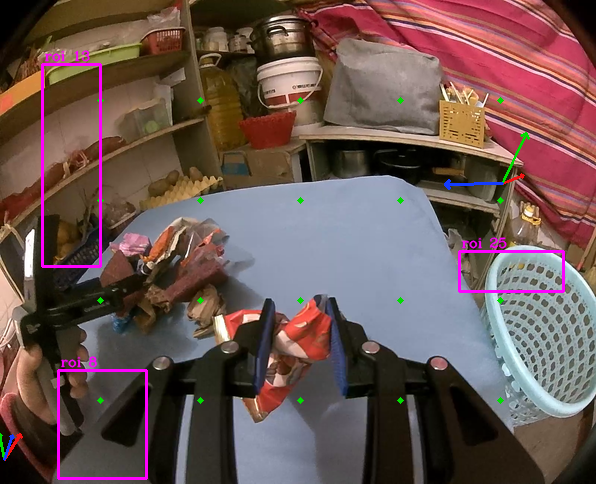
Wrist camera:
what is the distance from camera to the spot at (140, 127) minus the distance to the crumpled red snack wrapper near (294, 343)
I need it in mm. approximately 470mm
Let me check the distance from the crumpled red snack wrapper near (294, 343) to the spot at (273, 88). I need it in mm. approximately 1027mm
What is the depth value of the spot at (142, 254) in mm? approximately 266mm
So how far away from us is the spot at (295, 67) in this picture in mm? approximately 739mm
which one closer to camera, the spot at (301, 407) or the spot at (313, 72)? the spot at (301, 407)
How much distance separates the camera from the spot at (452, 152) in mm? approximately 690mm
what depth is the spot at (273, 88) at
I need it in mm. approximately 821mm
